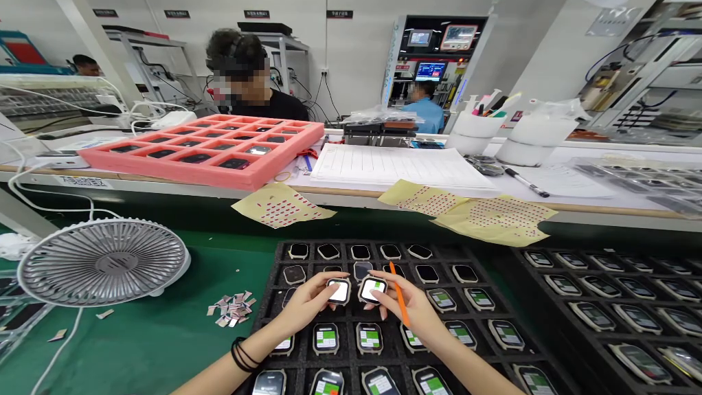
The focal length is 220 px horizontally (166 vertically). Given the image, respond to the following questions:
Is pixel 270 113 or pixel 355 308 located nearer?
pixel 355 308

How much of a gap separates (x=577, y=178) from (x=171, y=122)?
35.29 inches

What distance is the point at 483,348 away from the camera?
0.321m

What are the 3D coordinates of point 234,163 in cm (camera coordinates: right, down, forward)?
(-18.4, -7.2, 33.9)

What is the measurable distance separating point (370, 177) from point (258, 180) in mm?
179

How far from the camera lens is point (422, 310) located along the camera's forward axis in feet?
0.909

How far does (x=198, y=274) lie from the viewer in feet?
1.377

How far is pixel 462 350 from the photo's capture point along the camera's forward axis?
25.7 centimetres

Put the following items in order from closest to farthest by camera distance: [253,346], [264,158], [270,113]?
[253,346], [264,158], [270,113]

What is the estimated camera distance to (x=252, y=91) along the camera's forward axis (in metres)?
0.950

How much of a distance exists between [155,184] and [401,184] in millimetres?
410

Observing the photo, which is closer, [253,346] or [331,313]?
[253,346]

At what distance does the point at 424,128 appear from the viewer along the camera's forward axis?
197.9 centimetres

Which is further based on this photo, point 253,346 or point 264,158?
point 264,158

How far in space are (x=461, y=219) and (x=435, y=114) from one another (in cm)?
211.9

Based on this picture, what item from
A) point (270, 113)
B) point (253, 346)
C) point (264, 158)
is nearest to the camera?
point (253, 346)

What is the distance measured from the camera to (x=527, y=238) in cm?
40.1

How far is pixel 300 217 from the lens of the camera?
1.324ft

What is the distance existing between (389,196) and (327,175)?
0.361 ft

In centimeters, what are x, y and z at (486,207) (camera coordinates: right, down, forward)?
(21.1, 2.2, 36.0)

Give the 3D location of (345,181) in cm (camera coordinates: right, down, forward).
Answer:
(-1.0, -3.3, 36.0)

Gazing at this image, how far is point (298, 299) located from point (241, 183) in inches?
9.18

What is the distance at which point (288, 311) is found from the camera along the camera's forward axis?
0.280 metres
